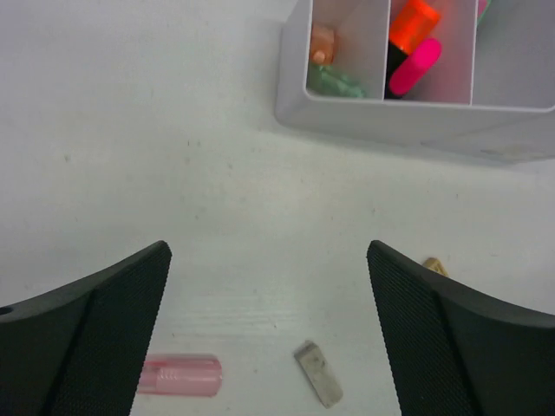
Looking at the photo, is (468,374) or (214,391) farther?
(214,391)

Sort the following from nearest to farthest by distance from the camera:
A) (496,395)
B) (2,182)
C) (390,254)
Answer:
(496,395) → (390,254) → (2,182)

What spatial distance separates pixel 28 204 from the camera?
23.5 centimetres

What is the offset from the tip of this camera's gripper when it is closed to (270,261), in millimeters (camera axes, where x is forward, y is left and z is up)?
(140, 2, -19)

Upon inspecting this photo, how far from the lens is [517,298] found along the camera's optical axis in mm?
374

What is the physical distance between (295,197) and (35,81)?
21.1 cm

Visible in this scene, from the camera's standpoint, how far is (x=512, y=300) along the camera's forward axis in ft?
1.219

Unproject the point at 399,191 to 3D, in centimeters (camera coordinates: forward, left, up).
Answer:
(32.9, -11.3, 1.8)

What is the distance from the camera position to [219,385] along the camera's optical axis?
0.861ft

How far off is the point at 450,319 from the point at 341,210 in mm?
231

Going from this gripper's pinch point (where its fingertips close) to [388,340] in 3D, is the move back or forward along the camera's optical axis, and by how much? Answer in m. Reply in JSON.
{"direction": "back", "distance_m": 0.024}

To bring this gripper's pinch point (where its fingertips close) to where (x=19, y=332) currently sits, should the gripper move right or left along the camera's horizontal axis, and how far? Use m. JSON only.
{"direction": "left", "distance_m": 0.043}

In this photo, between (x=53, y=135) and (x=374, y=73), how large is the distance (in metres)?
0.230

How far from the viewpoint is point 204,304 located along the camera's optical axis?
0.888ft

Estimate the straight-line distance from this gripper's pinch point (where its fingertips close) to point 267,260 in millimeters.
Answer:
140

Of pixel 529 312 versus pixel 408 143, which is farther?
pixel 408 143

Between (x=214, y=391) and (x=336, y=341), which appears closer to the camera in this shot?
(x=214, y=391)

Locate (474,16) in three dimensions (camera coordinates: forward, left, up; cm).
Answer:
(21.3, -12.3, 12.4)

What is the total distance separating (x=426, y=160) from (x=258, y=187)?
17.5cm

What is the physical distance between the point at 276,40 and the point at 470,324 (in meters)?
0.284

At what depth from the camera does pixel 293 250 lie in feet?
0.966

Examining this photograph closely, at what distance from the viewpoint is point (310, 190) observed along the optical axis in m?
0.300

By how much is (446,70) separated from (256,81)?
147mm

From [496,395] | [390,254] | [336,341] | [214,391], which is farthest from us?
[336,341]

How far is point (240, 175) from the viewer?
11.07 inches

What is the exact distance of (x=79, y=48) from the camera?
0.246 metres

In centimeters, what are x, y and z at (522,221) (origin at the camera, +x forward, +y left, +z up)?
(37.9, -27.1, -1.2)
